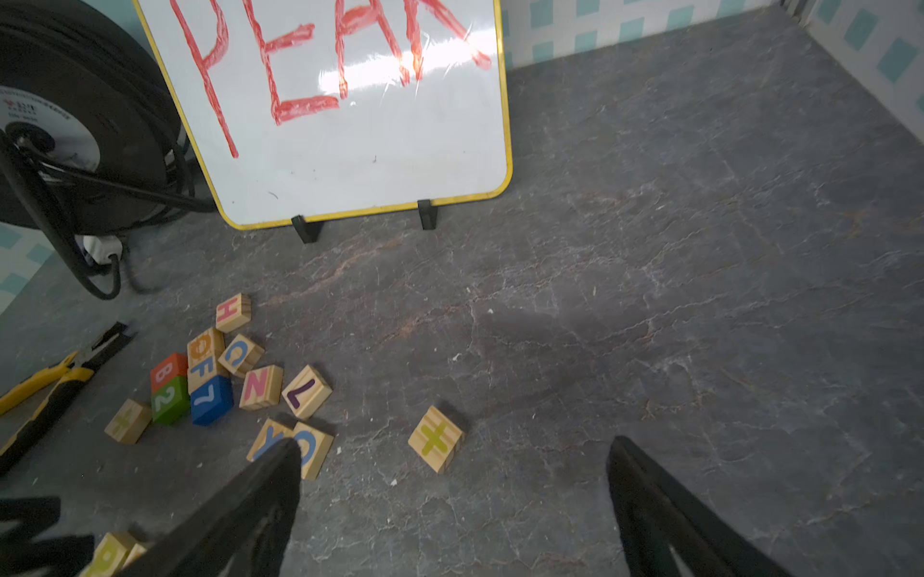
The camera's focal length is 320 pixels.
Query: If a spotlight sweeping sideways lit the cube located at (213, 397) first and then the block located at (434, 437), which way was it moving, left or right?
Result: Right
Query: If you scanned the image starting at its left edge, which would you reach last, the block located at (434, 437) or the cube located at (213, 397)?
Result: The block
